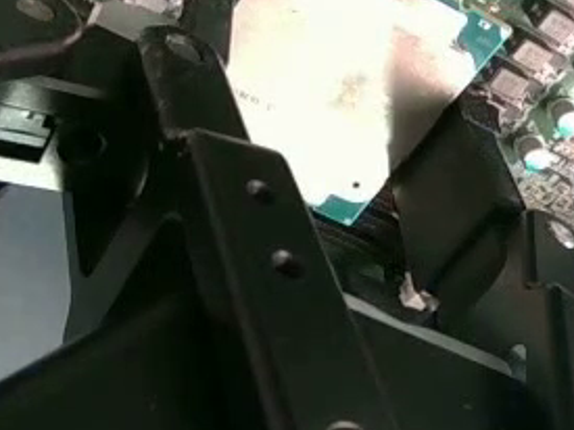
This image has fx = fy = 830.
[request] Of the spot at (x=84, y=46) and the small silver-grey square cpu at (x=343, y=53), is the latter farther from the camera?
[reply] Yes.
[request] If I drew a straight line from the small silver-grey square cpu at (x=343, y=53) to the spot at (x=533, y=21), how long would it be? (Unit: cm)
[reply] 9.2 centimetres.
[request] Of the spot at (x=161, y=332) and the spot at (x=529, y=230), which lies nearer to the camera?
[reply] The spot at (x=161, y=332).
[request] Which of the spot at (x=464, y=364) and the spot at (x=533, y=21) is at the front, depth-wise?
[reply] The spot at (x=464, y=364).
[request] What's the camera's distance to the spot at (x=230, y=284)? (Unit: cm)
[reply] 7.6 centimetres.
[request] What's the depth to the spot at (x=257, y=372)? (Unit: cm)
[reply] 7.0 centimetres.
